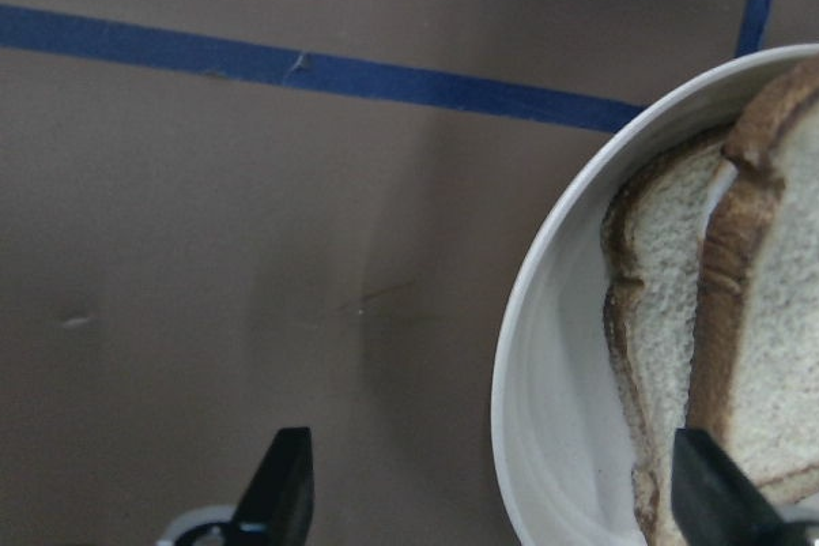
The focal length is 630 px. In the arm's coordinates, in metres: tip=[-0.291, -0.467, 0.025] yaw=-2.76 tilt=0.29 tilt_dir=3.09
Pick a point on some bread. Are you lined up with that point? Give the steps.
Bread: at (781, 361)
Where the gripper would land: (447, 380)
Gap right in the image: about 0.091 m
Gap up in the image: about 0.011 m
Image right, in the arm's axes = (cos(yaw), sin(yaw)) = (cos(-2.76), sin(-2.76)) = (-0.928, -0.372)
Image up, in the arm's axes = (-sin(yaw), cos(yaw)) = (0.372, -0.928)
Move = gap right * image right + gap up * image up = 0.091 * (-0.928, -0.372) + 0.011 * (0.372, -0.928) = (-0.080, -0.044) m
Goal = tip + move = (-0.291, -0.467) + (-0.080, -0.044) = (-0.371, -0.511) m
Distance to move = sqrt((-0.080)^2 + (-0.044)^2) = 0.091 m
Lined up (within 0.02 m)? 0.091 >= 0.02, so no
